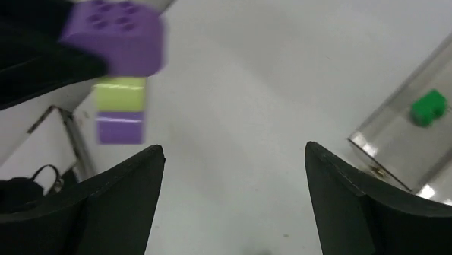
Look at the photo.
Suppose the green lego at (429, 108) was accidentally set down in the purple lego at (122, 32)'s spot. To return it, should it go right or left in this view? Answer in JSON.
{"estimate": "right"}

To push the green lego at (429, 108) aside, should the gripper travel along the right or left part of the frame? Answer in JSON.
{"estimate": "right"}

Subtracting the camera distance of the green lego at (429, 108) from that of the purple lego at (122, 32), is the result positive or negative? Answer in JSON.
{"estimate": "negative"}

Under the rule 'ignore the green lego at (429, 108) unless it is the farther of it and the pale yellow-green brick at (117, 94) from the lens', is the green lego at (429, 108) ignored? Answer in JSON.
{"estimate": "no"}

If the purple lego at (122, 32) were reflected across the gripper in the camera view, which side of the gripper would it end up on, left or right? Answer in JSON.
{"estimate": "right"}

